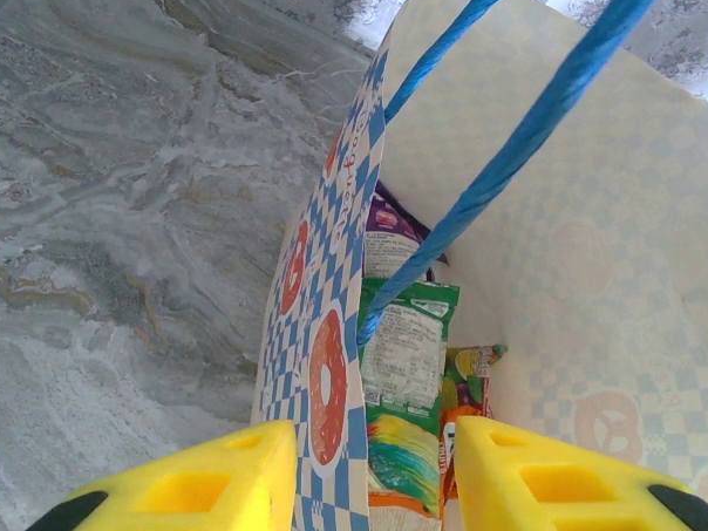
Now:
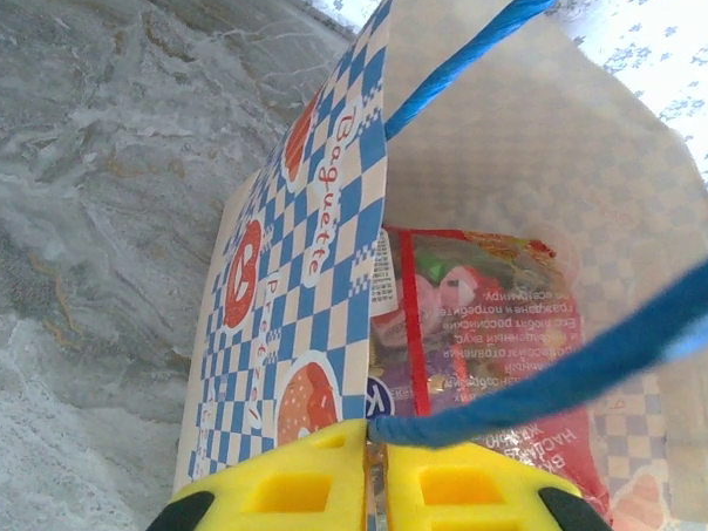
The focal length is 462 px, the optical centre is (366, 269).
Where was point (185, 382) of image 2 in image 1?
[253, 384]
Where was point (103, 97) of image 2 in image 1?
[184, 136]
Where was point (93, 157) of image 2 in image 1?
[175, 187]
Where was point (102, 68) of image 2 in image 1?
[183, 112]
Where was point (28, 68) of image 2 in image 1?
[125, 117]
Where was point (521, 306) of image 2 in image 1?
moved
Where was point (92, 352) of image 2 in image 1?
[173, 356]
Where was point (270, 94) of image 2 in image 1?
[326, 125]
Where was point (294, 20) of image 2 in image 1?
[347, 59]
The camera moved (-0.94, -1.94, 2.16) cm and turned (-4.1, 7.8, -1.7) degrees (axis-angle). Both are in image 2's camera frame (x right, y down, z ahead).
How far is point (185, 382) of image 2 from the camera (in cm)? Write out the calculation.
In image 1: (253, 384)
Lens distortion: small
Corrected for the turn = (253, 384) rotated by (4.1, -7.8, 1.7) degrees = (183, 349)
Disparity in y = 349 - 382 = -33 px
Pixels from centre = 349 - 269 = 80 px
Depth = (focal length * move down - pixels from centre * move ahead) / disparity = (462 * (-1.94) - 80 * 2.16) / (-33) = (-896.28 - 172.8) / (-33) = -1069.08 / (-33) = 32.4 cm
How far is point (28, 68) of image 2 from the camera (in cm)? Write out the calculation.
In image 1: (125, 117)
Lens distortion: small
Corrected for the turn = (125, 117) rotated by (4.1, -7.8, 1.7) degrees = (35, 55)
Disparity in y = 55 - 68 = -13 px
Pixels from centre = 55 - 269 = -214 px
Depth = (focal length * move down - pixels from centre * move ahead) / disparity = (462 * (-1.94) - (-214) * 2.16) / (-13) = (-896.28 - (-462.24)) / (-13) = -434.04 / (-13) = 33.4 cm
